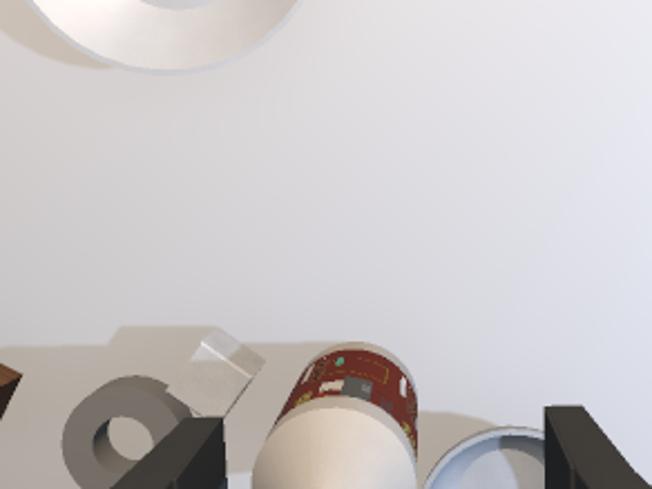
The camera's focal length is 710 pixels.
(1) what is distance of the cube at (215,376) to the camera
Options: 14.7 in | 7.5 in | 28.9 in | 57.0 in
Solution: 14.7 in
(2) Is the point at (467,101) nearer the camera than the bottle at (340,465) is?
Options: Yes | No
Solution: No
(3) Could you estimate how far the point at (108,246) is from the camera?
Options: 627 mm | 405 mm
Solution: 405 mm
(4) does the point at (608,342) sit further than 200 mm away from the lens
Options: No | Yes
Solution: Yes
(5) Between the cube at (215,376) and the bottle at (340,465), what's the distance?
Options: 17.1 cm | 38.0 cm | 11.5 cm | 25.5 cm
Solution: 11.5 cm
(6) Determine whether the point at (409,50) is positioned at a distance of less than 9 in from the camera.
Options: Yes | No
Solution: No
